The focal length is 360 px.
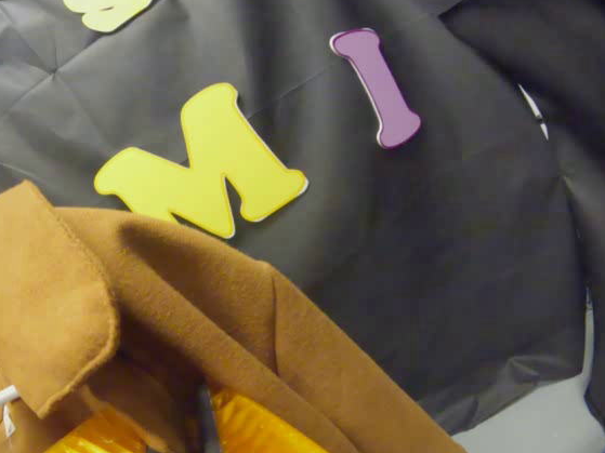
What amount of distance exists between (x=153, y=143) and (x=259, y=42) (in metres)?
0.334

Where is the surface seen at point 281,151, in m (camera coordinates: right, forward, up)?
(-0.033, 0.653, 0.160)

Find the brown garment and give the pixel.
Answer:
[168,303]

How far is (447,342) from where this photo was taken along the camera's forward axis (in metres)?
0.833

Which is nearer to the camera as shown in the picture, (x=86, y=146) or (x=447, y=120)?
(x=86, y=146)

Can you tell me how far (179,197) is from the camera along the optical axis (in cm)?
60.9

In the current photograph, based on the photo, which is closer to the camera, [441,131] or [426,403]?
[441,131]

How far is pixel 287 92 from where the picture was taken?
650 millimetres

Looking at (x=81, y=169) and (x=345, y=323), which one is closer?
(x=81, y=169)

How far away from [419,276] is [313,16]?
2.257 ft

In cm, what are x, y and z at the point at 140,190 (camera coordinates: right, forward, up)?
(-29.7, 59.0, 7.9)

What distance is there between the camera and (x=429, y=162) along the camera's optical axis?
2.404 feet

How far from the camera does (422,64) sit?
714 millimetres

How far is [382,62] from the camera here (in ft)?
2.266

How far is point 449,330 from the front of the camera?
826 mm

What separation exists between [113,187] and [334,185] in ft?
1.407

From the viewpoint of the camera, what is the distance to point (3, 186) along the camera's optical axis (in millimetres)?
524

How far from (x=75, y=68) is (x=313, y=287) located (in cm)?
73.7
